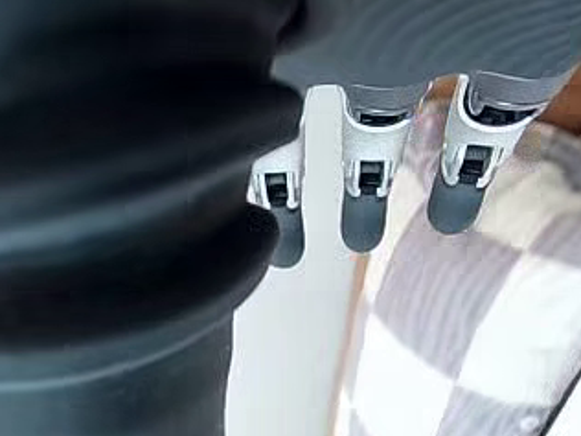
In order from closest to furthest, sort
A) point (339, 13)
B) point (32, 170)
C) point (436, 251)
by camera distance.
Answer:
point (32, 170) → point (339, 13) → point (436, 251)

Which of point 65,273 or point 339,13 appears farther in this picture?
point 339,13

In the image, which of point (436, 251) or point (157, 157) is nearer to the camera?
point (157, 157)

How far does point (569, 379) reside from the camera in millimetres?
413

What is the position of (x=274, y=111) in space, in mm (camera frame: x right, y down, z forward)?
(-2, -12, 63)

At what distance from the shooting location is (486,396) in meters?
0.46

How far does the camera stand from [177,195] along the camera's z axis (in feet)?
0.17

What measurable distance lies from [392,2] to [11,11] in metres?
0.05

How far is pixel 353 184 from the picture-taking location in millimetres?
176

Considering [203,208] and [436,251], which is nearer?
[203,208]

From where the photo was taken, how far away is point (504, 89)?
110 mm

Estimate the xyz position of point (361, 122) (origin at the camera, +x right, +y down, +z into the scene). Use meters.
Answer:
(0.019, -0.025, 0.151)

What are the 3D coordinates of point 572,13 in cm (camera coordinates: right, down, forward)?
(4.0, -2.9, 8.2)

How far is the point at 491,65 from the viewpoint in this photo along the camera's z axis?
9.2 centimetres

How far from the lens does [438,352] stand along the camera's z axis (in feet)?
1.61

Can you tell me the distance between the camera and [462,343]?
47.0 centimetres

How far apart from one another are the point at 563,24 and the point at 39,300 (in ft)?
0.26

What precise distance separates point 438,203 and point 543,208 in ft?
0.95

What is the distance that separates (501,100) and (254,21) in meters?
0.07

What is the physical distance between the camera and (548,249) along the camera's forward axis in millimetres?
410

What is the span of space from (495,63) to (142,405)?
7.4 cm

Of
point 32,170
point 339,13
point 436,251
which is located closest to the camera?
point 32,170
